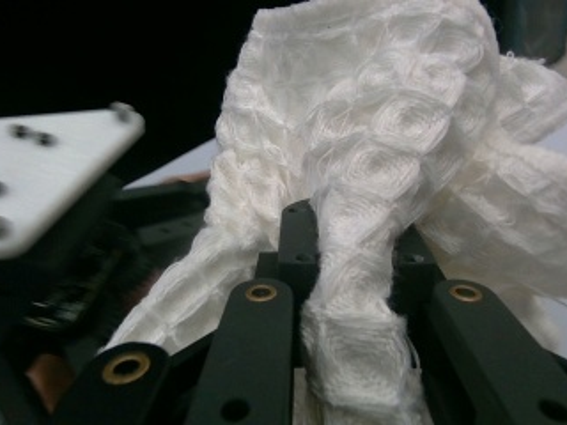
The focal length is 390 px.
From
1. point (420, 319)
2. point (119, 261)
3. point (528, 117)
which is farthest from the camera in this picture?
point (119, 261)

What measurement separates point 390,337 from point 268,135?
7.1cm

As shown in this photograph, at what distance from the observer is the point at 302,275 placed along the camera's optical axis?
0.076 meters

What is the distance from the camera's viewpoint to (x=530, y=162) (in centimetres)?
8.5

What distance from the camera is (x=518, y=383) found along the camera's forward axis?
5.1 cm

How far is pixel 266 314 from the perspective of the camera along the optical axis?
6.5 cm

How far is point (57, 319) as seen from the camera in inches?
5.35

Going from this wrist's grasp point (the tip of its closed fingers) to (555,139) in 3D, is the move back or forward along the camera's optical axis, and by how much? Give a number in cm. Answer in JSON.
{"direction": "forward", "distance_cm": 21.2}

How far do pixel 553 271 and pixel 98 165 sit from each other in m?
0.133

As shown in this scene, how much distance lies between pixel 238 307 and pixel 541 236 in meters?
0.073

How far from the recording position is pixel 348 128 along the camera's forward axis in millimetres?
88

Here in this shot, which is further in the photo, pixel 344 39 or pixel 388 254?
pixel 344 39

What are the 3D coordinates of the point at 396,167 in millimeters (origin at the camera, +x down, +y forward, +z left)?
(-9, 78, -23)

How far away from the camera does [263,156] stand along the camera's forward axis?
0.114m

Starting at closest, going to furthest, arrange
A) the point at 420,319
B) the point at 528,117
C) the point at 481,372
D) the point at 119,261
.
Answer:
1. the point at 481,372
2. the point at 420,319
3. the point at 528,117
4. the point at 119,261

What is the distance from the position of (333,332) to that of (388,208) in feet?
0.087

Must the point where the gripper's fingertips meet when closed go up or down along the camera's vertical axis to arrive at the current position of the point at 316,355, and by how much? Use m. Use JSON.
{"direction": "down", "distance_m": 0.020}

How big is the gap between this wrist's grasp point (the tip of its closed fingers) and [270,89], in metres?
0.052

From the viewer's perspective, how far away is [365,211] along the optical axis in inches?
3.01

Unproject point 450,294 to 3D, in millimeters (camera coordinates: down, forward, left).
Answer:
(15, 67, -30)

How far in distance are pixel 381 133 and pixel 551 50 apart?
203.4 cm

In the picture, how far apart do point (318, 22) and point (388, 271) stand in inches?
2.94

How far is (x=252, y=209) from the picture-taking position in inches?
4.24

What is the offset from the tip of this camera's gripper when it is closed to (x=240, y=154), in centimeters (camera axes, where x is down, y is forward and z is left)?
(-2.4, 0.8, 2.9)

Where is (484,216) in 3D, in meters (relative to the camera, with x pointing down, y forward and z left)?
(0.001, 0.088, -0.048)

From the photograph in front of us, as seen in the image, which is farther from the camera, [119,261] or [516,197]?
[119,261]

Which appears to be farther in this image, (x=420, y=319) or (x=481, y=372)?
(x=420, y=319)
